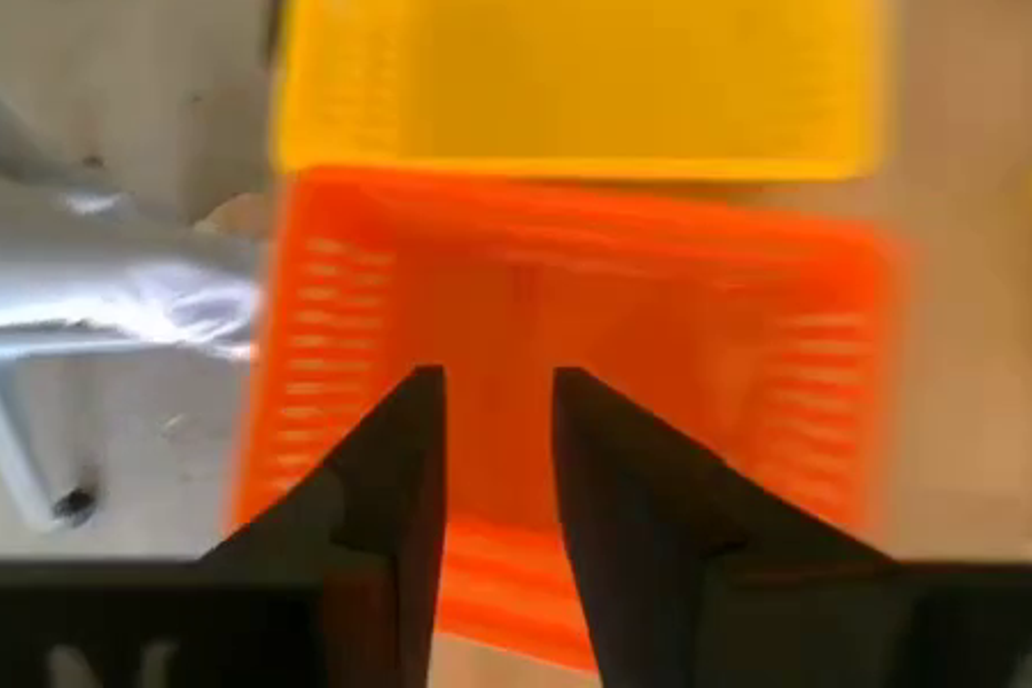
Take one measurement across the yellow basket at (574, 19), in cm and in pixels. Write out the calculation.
Physical span ~ 15.8 cm
Edges: (290, 20), (874, 20)
Apparent span = 874 - 290 = 584 px
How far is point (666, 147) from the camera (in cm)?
24.1
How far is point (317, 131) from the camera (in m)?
0.220
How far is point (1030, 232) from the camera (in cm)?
32.6
